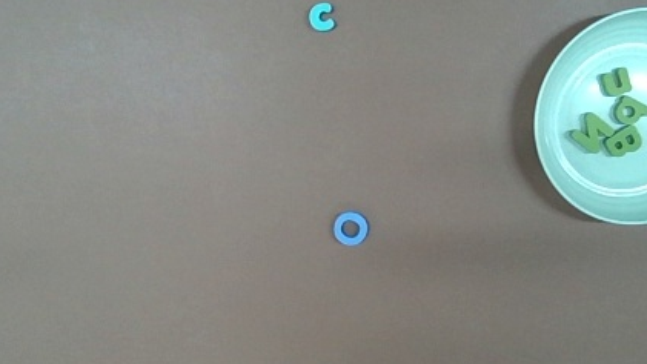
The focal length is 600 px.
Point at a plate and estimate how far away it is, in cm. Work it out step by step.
Position in the image: (643, 106)
Edges: (642, 8), (642, 223)
Size in pixels = 223 − 8 = 215 px
True size ≈ 19.8 cm
Depth = focal length × true size / size in pixels = 600 × 19.8 / 215 = 55.3 cm
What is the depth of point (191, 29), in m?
0.557
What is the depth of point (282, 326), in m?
0.604
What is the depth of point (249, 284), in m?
0.597
